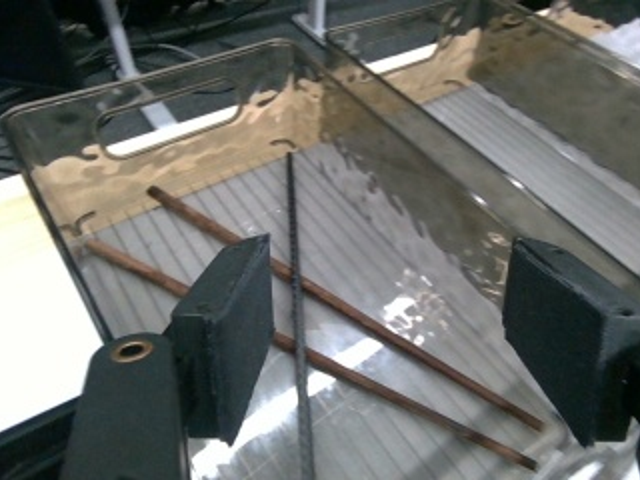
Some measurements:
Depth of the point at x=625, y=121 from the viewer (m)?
0.281 m
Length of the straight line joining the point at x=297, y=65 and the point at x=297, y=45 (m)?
0.012 m
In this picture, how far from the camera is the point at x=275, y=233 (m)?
0.261 m
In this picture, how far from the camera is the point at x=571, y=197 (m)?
0.296 m
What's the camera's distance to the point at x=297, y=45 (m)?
0.255 m
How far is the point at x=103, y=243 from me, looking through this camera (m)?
0.250 m
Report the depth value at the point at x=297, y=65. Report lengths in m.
0.263 m
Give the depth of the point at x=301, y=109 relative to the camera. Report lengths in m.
0.282 m
